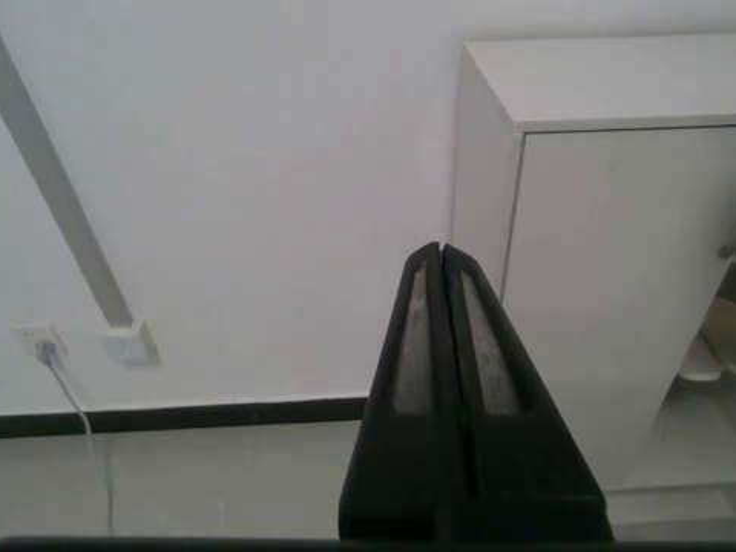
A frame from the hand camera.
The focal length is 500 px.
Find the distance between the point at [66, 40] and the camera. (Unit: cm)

57.7 centimetres

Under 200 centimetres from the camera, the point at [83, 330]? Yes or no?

yes

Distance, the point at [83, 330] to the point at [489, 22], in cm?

75.8 centimetres

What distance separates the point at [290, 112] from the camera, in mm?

624 millimetres

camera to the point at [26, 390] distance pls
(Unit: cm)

93.7 centimetres

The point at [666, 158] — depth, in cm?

38.5 centimetres

